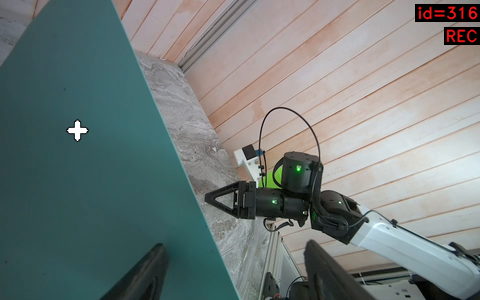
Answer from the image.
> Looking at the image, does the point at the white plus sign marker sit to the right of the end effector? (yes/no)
no
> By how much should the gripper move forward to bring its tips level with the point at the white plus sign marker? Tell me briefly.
About 40 millimeters along the axis.
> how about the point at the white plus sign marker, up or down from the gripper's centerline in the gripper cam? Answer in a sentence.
Head up to aim at the point at the white plus sign marker.
